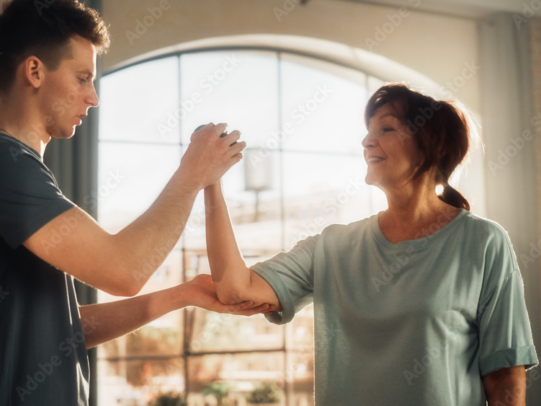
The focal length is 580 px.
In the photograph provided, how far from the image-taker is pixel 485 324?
1.45 metres

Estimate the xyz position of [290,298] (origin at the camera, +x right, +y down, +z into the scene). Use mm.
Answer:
(57, 270, 1647)

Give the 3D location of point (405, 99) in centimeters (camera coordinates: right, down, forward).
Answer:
(40, -30, 173)

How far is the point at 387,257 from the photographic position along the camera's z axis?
1584 millimetres

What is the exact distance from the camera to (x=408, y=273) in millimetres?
1524

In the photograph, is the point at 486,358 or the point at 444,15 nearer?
the point at 486,358

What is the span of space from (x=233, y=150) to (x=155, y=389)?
3509mm

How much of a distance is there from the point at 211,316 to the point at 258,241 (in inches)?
34.1

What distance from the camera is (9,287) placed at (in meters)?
1.14

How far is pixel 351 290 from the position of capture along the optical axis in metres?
1.58

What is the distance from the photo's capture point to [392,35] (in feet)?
16.9

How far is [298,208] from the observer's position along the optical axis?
5.32 meters

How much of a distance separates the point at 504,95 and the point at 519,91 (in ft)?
0.47

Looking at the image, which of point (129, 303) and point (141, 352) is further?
point (141, 352)

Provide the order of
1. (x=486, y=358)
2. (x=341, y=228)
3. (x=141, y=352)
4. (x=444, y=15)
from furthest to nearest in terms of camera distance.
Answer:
(x=444, y=15) → (x=141, y=352) → (x=341, y=228) → (x=486, y=358)

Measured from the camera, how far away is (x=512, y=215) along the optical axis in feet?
16.8

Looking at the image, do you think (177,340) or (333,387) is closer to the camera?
(333,387)

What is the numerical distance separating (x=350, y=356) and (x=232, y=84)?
3989mm

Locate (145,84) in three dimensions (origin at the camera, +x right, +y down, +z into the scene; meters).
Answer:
(-1.04, -0.98, 4.74)

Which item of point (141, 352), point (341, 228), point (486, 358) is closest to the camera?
point (486, 358)

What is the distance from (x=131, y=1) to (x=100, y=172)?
1265 millimetres

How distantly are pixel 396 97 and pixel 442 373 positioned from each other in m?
0.80

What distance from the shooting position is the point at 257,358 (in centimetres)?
485
